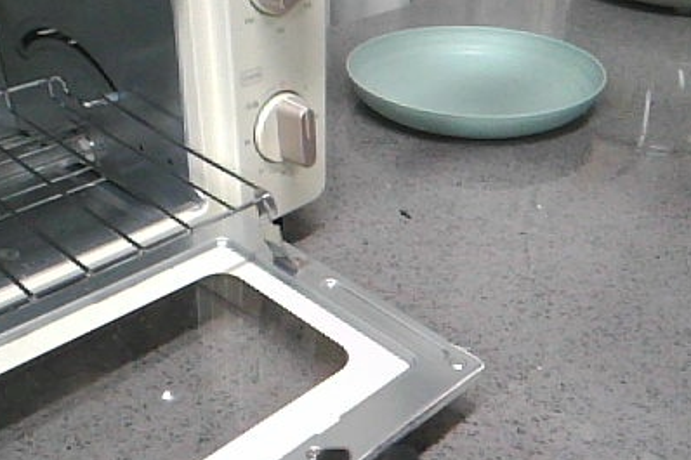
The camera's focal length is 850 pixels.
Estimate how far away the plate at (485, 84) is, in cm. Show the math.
Physical size ≈ 18.6 cm
Opposite edges: (353, 82), (605, 82)
Size in the image = 605 − 353 = 252 px
Depth = focal length × physical size ÷ size in the image = 850 × 18.6 ÷ 252 = 62.7 cm
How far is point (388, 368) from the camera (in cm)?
34.0
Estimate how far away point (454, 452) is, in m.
0.347
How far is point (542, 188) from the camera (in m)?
0.535
